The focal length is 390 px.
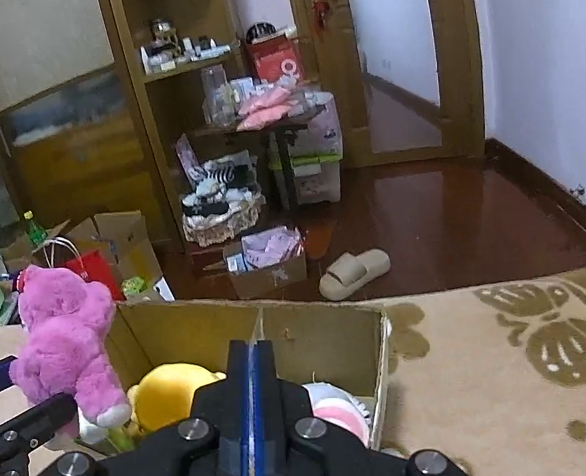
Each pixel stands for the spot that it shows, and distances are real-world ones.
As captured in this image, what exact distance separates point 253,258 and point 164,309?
0.864m

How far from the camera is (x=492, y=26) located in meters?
1.516

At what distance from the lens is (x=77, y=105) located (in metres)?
1.244

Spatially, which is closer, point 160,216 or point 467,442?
point 467,442

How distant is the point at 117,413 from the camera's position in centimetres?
16.8

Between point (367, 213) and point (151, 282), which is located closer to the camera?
point (151, 282)

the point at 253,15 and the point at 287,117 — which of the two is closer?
the point at 287,117

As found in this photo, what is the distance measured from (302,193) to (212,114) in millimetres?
511

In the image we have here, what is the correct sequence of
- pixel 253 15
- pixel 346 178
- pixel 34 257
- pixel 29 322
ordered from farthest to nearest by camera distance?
pixel 346 178 > pixel 253 15 > pixel 34 257 > pixel 29 322

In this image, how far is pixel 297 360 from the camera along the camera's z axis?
0.308m

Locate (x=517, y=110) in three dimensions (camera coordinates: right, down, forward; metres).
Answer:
(1.086, -0.610, 1.545)

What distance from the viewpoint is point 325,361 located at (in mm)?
301

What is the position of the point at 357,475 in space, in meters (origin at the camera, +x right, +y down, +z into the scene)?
(0.014, 0.046, 0.064)

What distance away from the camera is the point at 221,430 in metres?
0.081

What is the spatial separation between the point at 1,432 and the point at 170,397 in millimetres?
185

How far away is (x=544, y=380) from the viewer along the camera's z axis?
0.919 feet

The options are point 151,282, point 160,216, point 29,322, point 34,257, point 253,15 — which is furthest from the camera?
point 253,15

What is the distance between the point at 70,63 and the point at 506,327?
1.410m

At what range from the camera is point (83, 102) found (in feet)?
4.069

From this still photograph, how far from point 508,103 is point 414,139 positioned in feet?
1.819

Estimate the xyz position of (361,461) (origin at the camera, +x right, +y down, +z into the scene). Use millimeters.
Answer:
(15, 45, 68)

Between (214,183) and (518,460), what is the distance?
124.4 cm

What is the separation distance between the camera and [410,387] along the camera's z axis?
1.042ft
